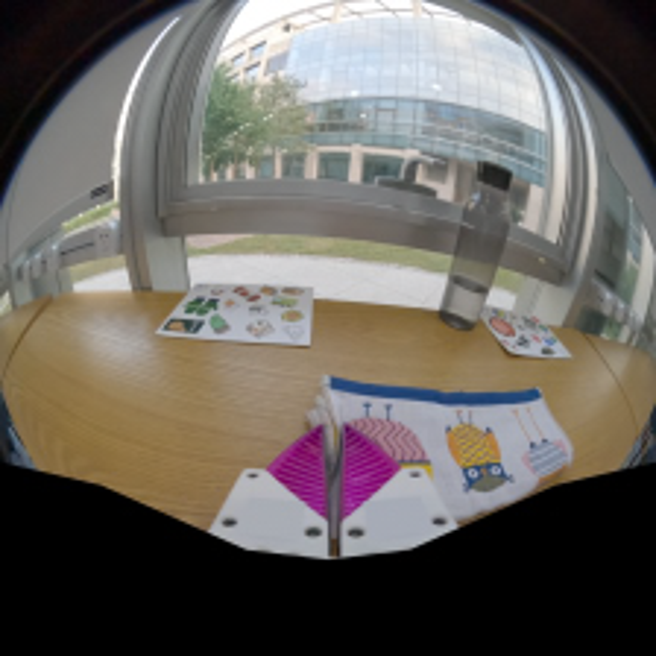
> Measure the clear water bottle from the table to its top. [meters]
It stands 0.241 m high.
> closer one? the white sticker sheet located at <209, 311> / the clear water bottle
The clear water bottle.
